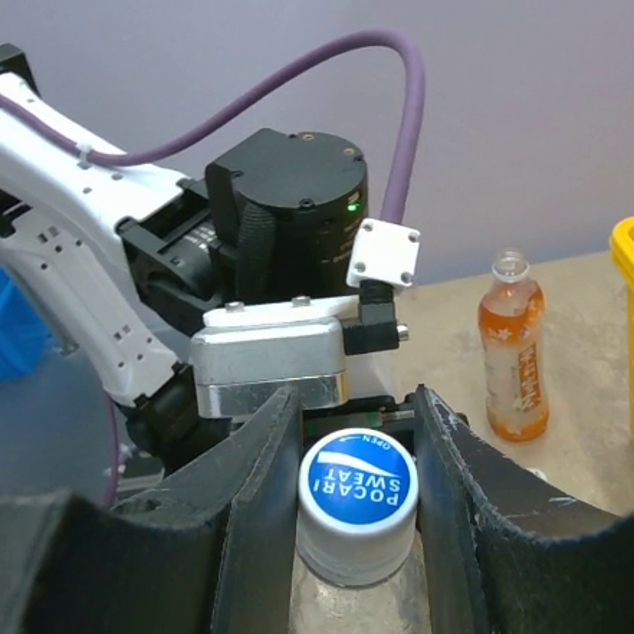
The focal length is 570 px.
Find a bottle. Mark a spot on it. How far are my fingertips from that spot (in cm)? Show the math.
Where the fingertips would meet: pixel (359, 397), depth ≈ 14.9 cm
Bottle: pixel (512, 309), depth ≈ 48.8 cm
Ahead = object depth - fingertip depth = 48.8 - 14.9 = 33.9 cm
Right of the fingertips ≈ 12.9 cm
Down from the fingertips ≈ -3.5 cm
Straight-line distance = √(ahead² + right² + down²) = √(33.9² + 12.9² + (-3.5)²) = 36.4 cm
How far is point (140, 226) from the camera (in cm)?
30.1
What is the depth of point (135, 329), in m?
0.52
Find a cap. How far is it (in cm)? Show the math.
Position in the image: (358, 478)
Opposite edges: (354, 586), (361, 429)
Size in pixels = √((361 - 354)² + (586 - 429)²) = 157 px
Physical size ≈ 3.6 cm
Depth = focal length × physical size / size in pixels = 570 × 3.6 / 157 = 13.1 cm
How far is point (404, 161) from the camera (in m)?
0.18
